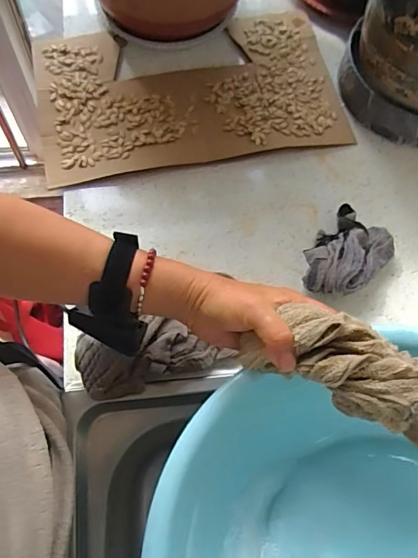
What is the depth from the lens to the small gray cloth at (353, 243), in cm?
53.0
